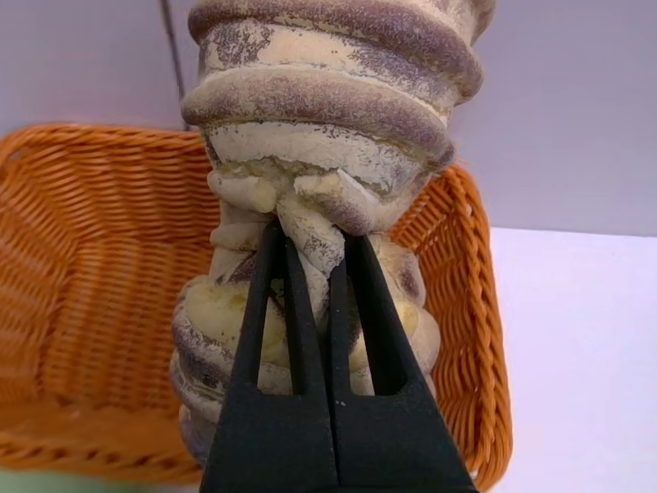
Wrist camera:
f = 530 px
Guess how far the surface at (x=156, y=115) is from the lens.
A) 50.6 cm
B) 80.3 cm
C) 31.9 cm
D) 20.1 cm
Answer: C
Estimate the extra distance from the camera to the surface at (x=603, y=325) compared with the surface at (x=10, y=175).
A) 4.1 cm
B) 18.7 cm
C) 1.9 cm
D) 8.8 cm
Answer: D
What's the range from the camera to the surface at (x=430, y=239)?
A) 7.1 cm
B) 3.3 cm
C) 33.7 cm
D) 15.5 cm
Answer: C
